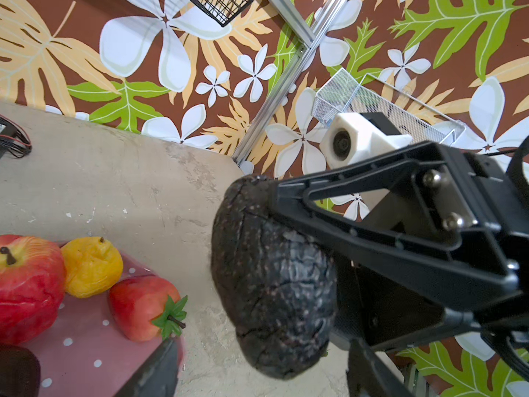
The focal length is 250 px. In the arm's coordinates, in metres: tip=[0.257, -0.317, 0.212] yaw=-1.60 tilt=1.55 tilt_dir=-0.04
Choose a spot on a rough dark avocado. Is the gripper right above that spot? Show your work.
Rough dark avocado: pixel (271, 278)
Where the gripper would land: (263, 353)
Error right in the image ≈ -0.015 m (measured in the arm's xy plane; from this camera angle, the point appears right of the landing spot)
Error up in the image ≈ 0.006 m
Image right, in the arm's axes = (cos(yaw), sin(yaw)) = (cos(-1.60), sin(-1.60)) = (-0.029, -1.000)
Image up, in the arm's axes = (-sin(yaw), cos(yaw)) = (1.000, -0.029)
Move = error right × image right + error up × image up = -0.015 × (-0.029, -1.000) + 0.006 × (1.000, -0.029) = (0.006, 0.015) m
New position = tip + move = (0.257, -0.317) + (0.006, 0.015) = (0.263, -0.302) m
Length of the move = √(0.006² + 0.015²) = 0.016 m
Lined up (within 0.02 m)? 0.016 < 0.02, so yes
